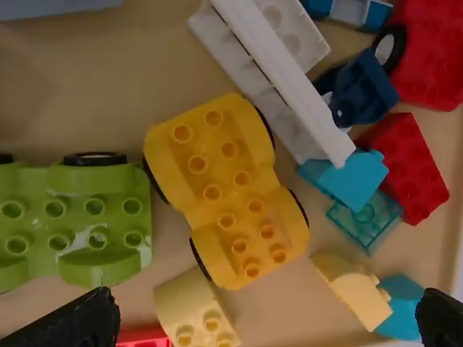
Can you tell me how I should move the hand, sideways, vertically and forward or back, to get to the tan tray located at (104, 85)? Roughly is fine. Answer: left 0.08 metres, then up 0.05 metres, then forward 0.09 metres
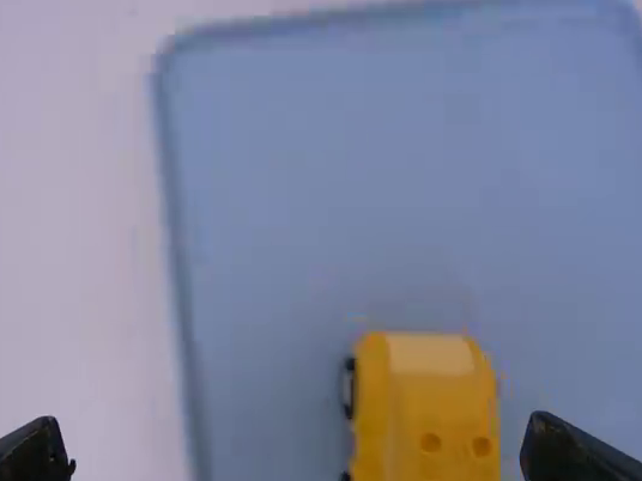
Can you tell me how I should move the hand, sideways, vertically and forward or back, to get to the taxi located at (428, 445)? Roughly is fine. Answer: right 0.05 metres, then down 0.05 metres, then forward 0.05 metres
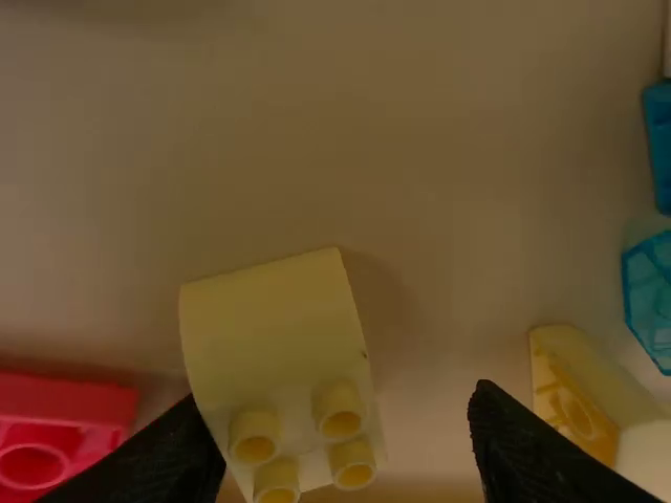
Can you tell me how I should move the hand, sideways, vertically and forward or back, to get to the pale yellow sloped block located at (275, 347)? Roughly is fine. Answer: left 0.01 metres, then up 0.03 metres, then back 0.01 metres
